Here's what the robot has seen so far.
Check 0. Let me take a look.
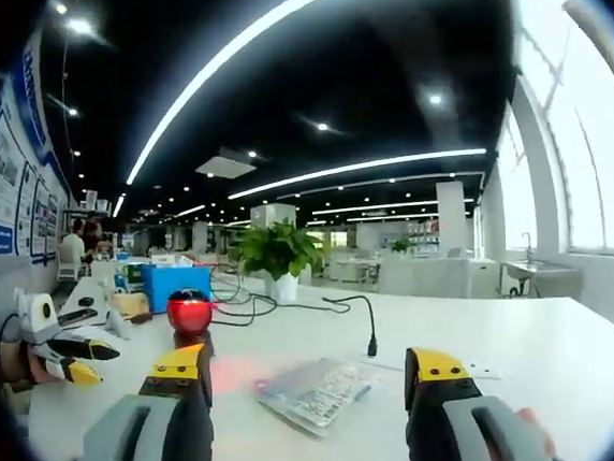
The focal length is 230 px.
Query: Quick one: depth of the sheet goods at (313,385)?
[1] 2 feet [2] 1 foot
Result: 2
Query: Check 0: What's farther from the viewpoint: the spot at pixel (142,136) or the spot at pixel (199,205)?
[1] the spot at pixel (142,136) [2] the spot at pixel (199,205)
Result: 2
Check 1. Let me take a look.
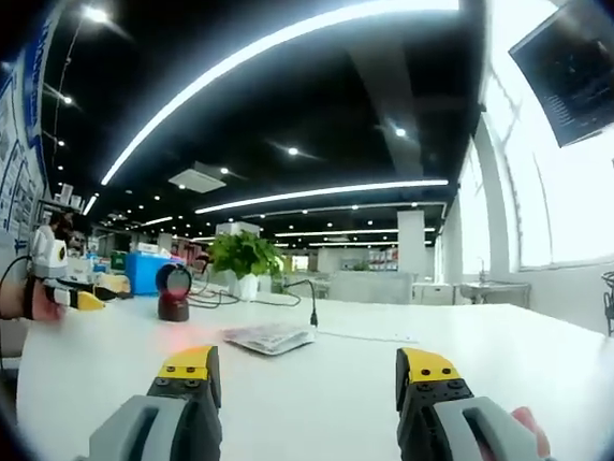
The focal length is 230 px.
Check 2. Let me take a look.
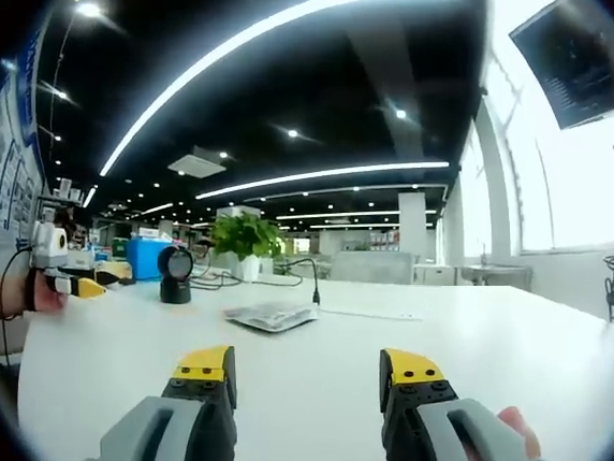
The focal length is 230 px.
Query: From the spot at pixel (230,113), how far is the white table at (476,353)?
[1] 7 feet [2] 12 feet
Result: 2
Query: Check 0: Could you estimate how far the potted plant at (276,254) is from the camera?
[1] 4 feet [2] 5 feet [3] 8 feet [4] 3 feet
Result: 4
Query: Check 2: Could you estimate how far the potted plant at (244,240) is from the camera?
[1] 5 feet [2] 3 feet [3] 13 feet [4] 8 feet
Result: 2
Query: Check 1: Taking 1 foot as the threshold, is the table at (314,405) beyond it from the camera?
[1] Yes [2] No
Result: 2
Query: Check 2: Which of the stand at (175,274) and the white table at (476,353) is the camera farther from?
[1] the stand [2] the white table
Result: 1
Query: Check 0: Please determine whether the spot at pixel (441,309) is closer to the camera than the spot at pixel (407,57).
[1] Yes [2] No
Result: 1
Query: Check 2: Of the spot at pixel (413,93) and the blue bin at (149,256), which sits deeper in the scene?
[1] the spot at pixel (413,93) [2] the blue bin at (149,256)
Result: 1
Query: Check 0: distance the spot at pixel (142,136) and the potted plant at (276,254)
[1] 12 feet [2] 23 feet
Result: 1
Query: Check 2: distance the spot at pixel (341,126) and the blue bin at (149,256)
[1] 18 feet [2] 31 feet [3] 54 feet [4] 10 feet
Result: 4
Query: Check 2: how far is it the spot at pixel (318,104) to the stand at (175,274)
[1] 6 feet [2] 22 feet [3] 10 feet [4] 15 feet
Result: 3
